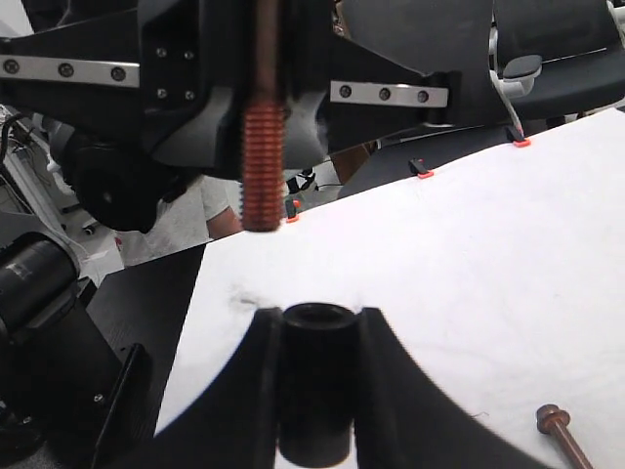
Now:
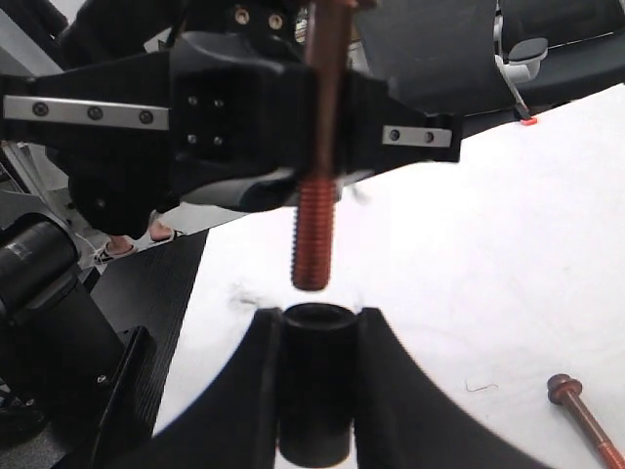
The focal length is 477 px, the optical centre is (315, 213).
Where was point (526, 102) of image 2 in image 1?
[520, 116]
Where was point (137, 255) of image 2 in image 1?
[135, 268]
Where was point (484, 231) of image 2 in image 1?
[478, 255]
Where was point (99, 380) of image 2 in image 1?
[96, 399]
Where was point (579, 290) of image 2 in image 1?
[569, 319]
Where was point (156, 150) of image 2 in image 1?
moved
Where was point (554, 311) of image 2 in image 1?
[544, 339]
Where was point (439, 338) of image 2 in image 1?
[432, 363]
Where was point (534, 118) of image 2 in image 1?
[528, 140]
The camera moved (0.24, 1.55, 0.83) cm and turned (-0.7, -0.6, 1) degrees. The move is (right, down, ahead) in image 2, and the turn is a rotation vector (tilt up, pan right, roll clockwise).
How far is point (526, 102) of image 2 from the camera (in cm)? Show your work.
Same point in image 1: (520, 116)
Lens distortion: small
Corrected for the turn = (520, 116) rotated by (0.7, 0.6, -1) degrees = (525, 106)
Parallax in y = 106 - 102 = 4 px, too small to triangulate
Depth ≈ 151.2 cm
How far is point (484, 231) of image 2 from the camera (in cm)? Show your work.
Same point in image 1: (478, 255)
Lens distortion: small
Corrected for the turn = (478, 255) rotated by (0.7, 0.6, -1) degrees = (484, 246)
Parallax in y = 246 - 231 = 15 px
Pixels from centre = 246 - 213 = 33 px
Depth = (focal length · move down - pixels from centre · move ahead) / parallax = (477 · 1.55 - 33 · 0.83) / 15 = (739.35 - 27.39) / 15 = 711.96 / 15 = 47.5 cm
